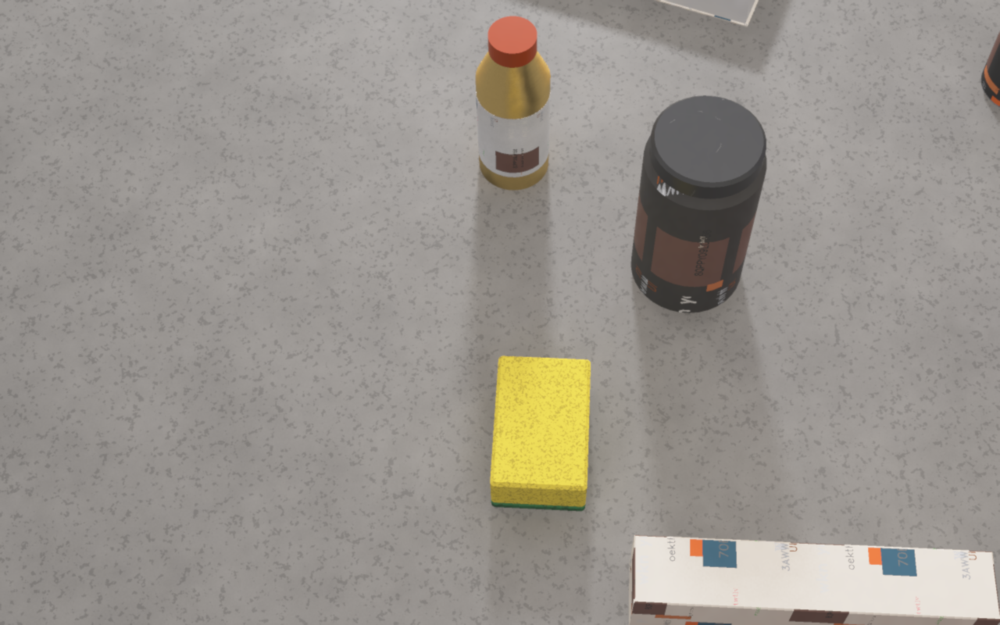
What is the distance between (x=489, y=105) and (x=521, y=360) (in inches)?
6.44

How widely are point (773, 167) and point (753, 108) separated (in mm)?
52

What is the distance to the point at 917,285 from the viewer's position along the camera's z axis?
0.91 m

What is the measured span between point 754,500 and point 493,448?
0.16m

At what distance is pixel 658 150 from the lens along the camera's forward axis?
2.615ft

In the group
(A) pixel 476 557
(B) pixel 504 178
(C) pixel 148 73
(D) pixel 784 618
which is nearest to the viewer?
(D) pixel 784 618

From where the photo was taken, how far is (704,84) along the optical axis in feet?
3.28

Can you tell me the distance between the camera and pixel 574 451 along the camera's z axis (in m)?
0.82

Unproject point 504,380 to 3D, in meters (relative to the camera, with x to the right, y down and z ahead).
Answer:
(0.003, 0.041, 0.843)

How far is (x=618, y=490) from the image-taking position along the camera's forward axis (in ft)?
2.76

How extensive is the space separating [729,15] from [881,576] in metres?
0.44

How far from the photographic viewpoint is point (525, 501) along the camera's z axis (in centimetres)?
82.7

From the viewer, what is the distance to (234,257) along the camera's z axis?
931 mm

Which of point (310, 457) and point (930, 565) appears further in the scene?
point (310, 457)

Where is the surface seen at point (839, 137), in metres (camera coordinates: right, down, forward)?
(0.233, -0.120, 0.974)

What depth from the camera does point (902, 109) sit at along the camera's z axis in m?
0.98

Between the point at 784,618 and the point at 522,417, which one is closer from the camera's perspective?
the point at 784,618
